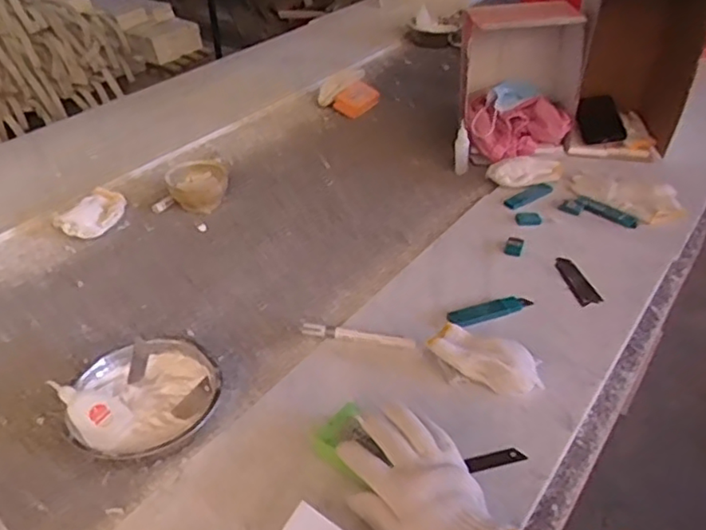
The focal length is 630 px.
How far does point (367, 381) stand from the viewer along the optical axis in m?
0.715

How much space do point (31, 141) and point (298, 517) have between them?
3.097ft

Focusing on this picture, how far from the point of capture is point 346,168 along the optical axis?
114.4 cm

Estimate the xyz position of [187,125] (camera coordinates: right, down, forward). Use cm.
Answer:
(-35.8, -30.0, 135.7)

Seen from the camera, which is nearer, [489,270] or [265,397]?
[265,397]

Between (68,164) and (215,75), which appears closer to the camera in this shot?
(68,164)

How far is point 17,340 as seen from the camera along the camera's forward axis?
0.788 metres

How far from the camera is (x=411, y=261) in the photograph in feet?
3.030

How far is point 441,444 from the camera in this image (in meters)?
0.588

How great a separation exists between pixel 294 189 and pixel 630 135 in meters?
0.650

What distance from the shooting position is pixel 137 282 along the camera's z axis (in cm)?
88.3

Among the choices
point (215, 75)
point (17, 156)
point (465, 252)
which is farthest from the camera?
point (215, 75)

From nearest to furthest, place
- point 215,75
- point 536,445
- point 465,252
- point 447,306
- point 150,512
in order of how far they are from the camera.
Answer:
1. point 150,512
2. point 536,445
3. point 447,306
4. point 465,252
5. point 215,75

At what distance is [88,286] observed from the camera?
34.29 inches

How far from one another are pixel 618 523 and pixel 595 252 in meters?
0.885

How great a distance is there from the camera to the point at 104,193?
1.016 meters

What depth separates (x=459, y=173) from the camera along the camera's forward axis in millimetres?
1160

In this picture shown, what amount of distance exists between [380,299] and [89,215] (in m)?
0.484

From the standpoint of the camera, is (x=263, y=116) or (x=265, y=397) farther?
(x=263, y=116)

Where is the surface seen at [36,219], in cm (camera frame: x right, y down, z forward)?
(-51.3, -7.4, 101.9)

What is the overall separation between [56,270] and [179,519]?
46.9 centimetres

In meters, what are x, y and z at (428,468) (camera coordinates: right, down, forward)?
(0.068, 0.184, 0.566)

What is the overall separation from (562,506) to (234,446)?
33.5 centimetres
